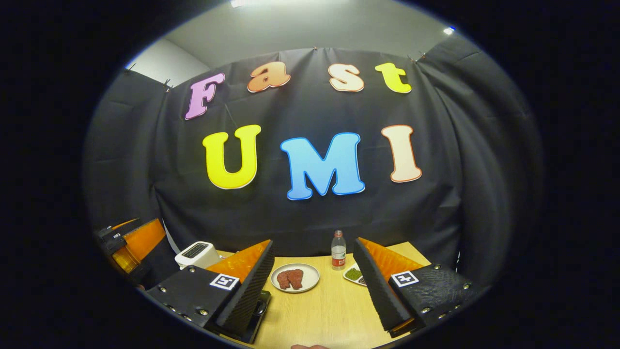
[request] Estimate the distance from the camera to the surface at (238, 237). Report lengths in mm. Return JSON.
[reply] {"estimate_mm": 652}
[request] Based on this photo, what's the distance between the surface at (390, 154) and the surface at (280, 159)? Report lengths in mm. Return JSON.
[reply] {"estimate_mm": 493}
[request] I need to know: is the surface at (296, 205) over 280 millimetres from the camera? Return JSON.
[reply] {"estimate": true}
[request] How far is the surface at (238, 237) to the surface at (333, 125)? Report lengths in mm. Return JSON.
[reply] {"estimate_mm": 748}
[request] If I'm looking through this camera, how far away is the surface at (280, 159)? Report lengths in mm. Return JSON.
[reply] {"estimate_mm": 661}
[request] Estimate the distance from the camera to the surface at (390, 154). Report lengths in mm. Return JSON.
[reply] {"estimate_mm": 629}
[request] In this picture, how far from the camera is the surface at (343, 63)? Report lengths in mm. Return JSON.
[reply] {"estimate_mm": 614}
